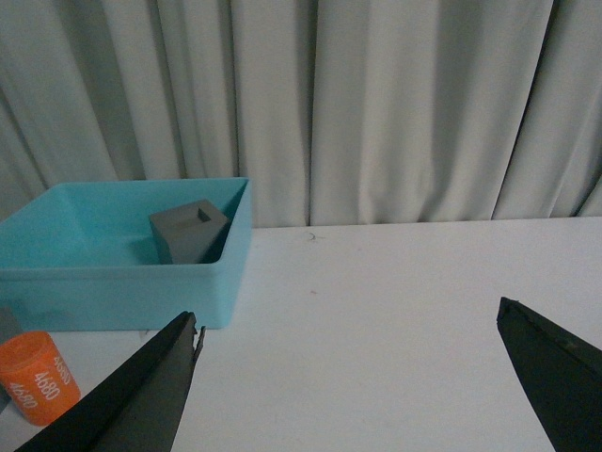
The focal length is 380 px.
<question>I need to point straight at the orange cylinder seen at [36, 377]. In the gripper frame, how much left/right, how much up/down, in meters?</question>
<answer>0.24 m to the left; 0.21 m down</answer>
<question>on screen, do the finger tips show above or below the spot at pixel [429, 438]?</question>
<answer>above</answer>
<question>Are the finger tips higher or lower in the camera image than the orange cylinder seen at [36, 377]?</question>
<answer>higher</answer>
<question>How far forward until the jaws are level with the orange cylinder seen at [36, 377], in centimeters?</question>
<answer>about 14 cm</answer>
